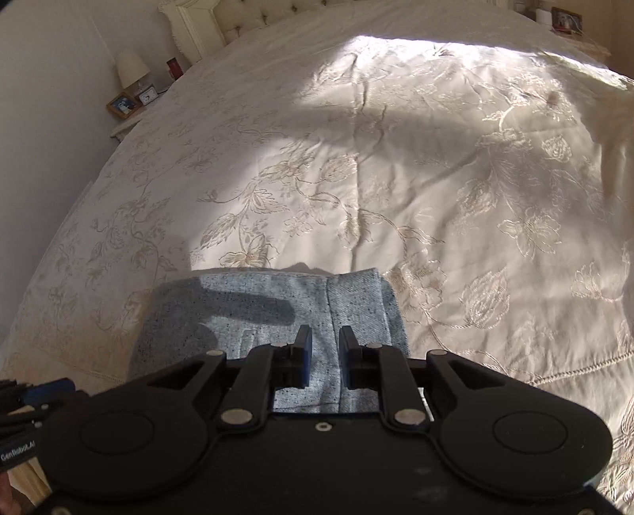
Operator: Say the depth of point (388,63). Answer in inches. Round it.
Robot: It's 26 inches away.
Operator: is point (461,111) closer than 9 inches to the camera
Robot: No.
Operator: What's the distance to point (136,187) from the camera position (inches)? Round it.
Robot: I'd estimate 22 inches.
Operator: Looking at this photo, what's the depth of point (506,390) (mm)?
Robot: The depth is 59 millimetres.
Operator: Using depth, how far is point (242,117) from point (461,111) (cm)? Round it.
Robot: Around 48 centimetres.
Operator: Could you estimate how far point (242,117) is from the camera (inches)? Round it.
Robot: It's about 24 inches away.
